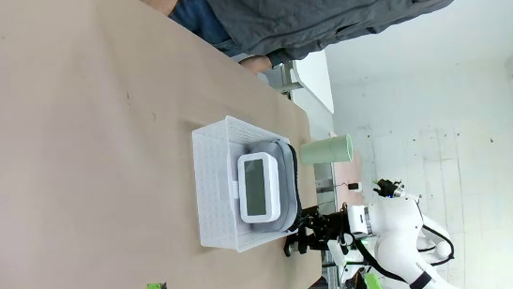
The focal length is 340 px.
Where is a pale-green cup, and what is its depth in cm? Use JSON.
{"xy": [327, 148], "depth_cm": 101.6}
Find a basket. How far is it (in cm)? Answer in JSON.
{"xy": [218, 190], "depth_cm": 52.5}
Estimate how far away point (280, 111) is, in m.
0.954
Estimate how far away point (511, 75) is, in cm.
237.2
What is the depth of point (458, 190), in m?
2.781
